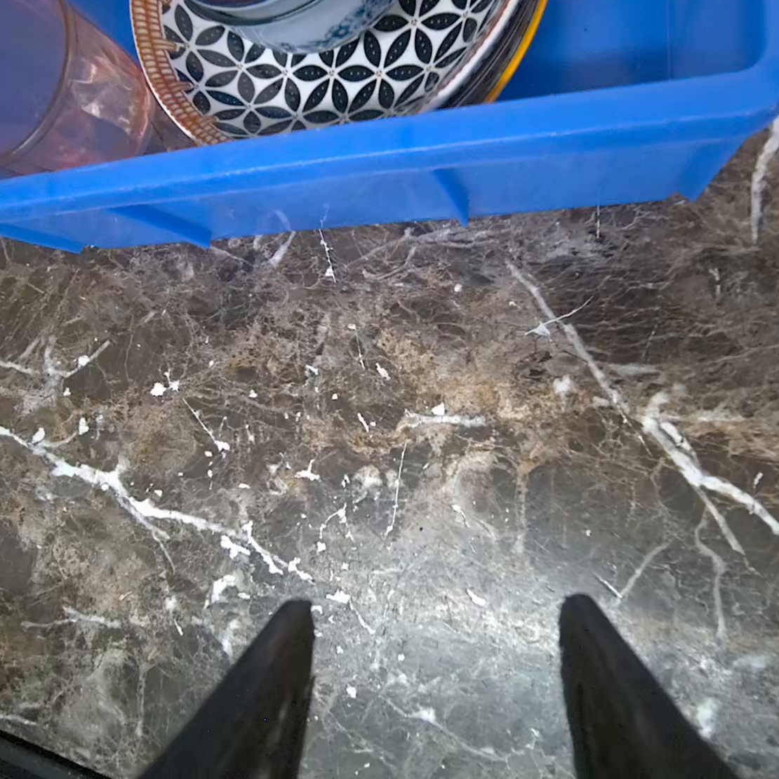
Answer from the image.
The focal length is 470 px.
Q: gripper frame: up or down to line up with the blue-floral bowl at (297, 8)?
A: Up
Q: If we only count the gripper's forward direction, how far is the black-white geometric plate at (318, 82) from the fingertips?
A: 7.9 in
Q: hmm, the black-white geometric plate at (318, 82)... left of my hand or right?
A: Left
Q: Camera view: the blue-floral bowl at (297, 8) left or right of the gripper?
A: Left
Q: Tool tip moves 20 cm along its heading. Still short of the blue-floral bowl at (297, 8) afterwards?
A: No
